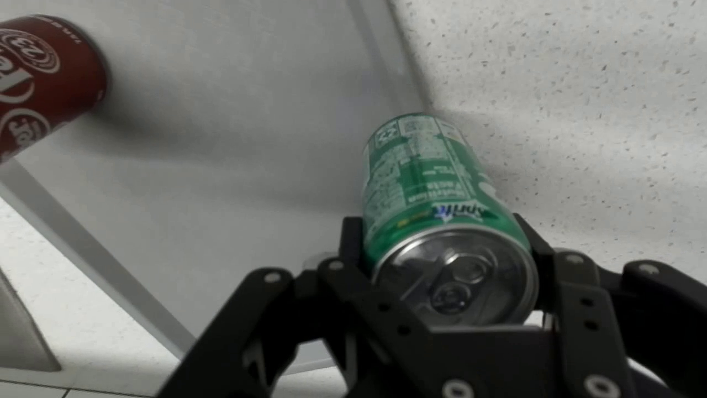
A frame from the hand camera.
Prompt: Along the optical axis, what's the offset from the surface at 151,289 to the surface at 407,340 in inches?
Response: -11 inches

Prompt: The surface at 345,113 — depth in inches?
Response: 10 inches

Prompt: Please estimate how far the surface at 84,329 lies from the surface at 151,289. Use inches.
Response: 5 inches

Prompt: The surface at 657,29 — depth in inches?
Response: 8 inches

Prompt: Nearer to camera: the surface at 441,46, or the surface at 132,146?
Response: The surface at 441,46

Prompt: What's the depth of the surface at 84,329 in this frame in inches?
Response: 16 inches

